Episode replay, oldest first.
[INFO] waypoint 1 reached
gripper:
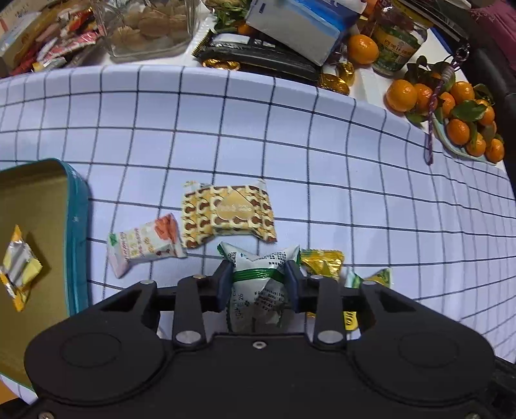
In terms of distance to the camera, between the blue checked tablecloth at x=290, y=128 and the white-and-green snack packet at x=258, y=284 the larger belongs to the blue checked tablecloth.
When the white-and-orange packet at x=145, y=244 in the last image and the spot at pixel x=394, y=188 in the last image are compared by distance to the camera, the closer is the white-and-orange packet at x=145, y=244 in the last image.
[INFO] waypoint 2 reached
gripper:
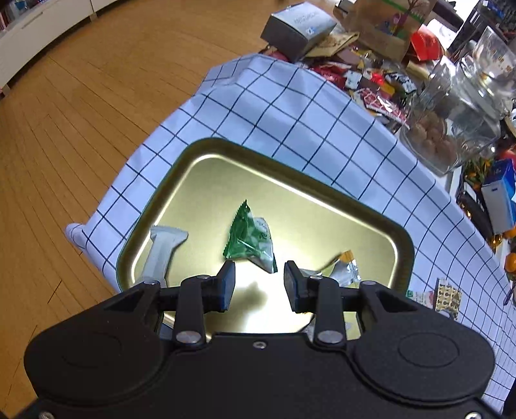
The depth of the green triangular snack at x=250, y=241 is 23 centimetres.
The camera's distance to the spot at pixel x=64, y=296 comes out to 43 centimetres.
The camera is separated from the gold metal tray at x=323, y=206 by 28 centimetres.
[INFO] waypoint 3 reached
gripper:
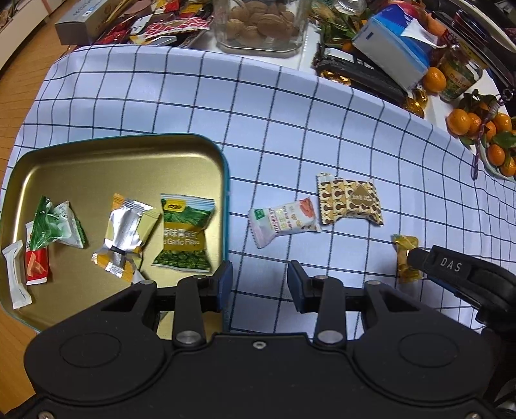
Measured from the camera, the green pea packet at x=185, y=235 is 19 centimetres away.
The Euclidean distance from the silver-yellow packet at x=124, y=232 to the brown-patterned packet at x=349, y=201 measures 21 centimetres.
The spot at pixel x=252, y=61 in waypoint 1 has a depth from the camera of 21 centimetres.
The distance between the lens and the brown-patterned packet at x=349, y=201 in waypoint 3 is 21 centimetres.
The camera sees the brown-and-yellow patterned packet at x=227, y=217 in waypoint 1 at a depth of 16 centimetres.
